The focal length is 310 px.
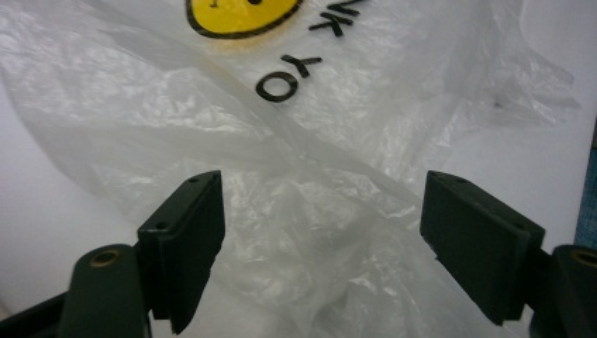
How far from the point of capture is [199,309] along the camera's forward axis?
150 mm

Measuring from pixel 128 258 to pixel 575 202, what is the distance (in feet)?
0.618

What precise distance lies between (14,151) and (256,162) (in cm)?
18.7

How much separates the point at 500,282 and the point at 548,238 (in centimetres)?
10.0

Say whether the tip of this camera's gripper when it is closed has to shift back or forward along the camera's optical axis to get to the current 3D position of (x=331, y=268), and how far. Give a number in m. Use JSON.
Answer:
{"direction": "forward", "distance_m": 0.036}

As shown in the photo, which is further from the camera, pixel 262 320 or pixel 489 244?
pixel 262 320

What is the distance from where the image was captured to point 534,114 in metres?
0.173

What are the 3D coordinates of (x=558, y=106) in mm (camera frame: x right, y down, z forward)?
(148, -36, 173)

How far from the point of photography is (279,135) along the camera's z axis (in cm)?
19.3

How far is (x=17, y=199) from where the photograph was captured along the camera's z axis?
20.0cm

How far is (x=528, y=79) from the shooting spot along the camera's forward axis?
18.5cm

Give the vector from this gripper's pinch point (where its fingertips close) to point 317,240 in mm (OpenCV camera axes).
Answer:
(0, 29, 44)

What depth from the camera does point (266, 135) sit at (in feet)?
0.639

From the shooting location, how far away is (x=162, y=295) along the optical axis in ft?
0.219

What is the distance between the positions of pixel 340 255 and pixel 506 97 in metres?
0.137

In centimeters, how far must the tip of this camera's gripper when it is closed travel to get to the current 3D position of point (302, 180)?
6.3

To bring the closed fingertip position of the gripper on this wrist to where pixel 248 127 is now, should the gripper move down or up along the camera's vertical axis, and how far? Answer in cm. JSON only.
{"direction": "up", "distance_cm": 3.5}

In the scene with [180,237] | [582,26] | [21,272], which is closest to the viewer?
[180,237]

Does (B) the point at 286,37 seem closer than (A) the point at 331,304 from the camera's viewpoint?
No

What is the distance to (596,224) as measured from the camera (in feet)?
0.460

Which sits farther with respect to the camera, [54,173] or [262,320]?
[54,173]

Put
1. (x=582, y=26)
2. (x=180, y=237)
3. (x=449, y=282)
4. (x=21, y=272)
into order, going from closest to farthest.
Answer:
(x=180, y=237), (x=449, y=282), (x=21, y=272), (x=582, y=26)

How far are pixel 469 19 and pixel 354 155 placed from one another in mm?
141

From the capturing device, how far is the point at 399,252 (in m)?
0.148

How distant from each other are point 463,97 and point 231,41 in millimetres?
175

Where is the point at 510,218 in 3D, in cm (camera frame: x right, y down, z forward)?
(4.8, 1.1, 6.9)

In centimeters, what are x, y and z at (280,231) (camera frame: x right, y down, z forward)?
(-0.9, 3.3, 16.3)
